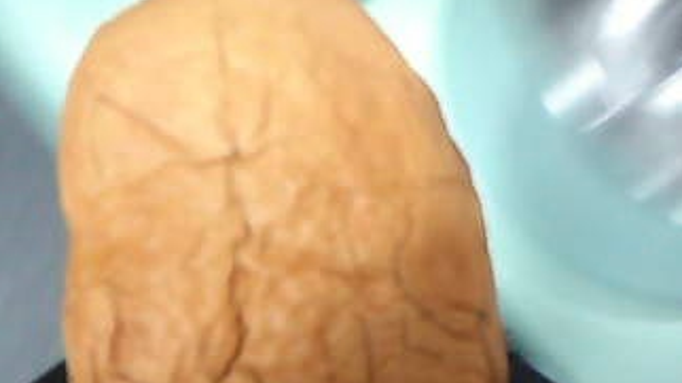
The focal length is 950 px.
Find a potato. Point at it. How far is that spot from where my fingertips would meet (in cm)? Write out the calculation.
Where the fingertips would meet: at (293, 378), depth ≈ 12.3 cm
Potato: at (284, 343), depth ≈ 9.1 cm
Forward = object depth − fingertip depth = 9.1 − 12.3 = -3.2 cm
Right of the fingertips ≈ -0.1 cm
Down from the fingertips ≈ -1.1 cm
Straight-line distance = √(forward² + right² + down²) = √((-3.2)² + (-0.1)² + (-1.1)²) = 3.4 cm
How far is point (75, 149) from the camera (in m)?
0.105
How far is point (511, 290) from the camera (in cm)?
30.2
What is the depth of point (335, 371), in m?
0.091
